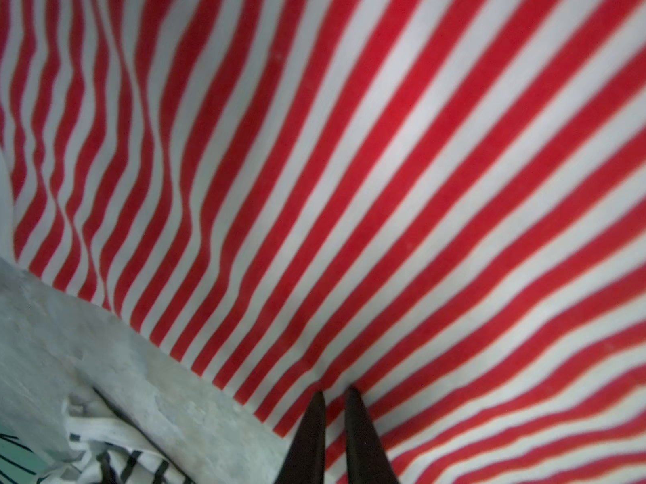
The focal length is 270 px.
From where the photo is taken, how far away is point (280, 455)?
0.121 meters

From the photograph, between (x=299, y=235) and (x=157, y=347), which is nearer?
(x=299, y=235)

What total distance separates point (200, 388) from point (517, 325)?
126mm

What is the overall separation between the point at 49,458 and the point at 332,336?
1.183ft

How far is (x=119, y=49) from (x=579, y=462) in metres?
0.162

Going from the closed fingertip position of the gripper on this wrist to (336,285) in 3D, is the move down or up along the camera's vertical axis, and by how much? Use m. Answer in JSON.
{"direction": "up", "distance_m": 0.039}

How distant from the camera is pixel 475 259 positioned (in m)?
0.062

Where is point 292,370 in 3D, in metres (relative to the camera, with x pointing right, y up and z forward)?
(-0.011, -0.044, 0.099)

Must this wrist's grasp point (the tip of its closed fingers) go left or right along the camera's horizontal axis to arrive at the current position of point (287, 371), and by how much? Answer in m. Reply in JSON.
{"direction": "left", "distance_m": 0.018}

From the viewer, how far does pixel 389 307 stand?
0.246ft

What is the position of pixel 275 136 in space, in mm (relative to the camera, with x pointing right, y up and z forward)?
(-12, 25, 69)

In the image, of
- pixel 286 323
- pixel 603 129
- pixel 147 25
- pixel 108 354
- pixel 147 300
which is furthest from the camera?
pixel 108 354

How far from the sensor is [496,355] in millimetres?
68

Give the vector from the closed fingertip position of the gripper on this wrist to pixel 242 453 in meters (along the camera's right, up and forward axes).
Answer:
(-0.044, -0.045, 0.038)

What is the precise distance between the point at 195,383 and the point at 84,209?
79mm

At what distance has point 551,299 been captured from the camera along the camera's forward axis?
0.196 ft

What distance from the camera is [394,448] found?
9.1 cm

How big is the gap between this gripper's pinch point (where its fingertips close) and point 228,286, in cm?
5.3

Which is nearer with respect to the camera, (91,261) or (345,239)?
(345,239)

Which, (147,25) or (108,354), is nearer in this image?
(147,25)

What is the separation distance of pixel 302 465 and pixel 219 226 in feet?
0.208

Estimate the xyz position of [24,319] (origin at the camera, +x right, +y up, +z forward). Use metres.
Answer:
(-0.167, -0.041, 0.161)

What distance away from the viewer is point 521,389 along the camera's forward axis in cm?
6.9

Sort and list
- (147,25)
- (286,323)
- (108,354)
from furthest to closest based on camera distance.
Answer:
(108,354) → (286,323) → (147,25)

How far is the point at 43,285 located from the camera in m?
0.137

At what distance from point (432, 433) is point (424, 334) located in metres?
0.035

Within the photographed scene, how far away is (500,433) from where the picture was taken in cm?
7.6
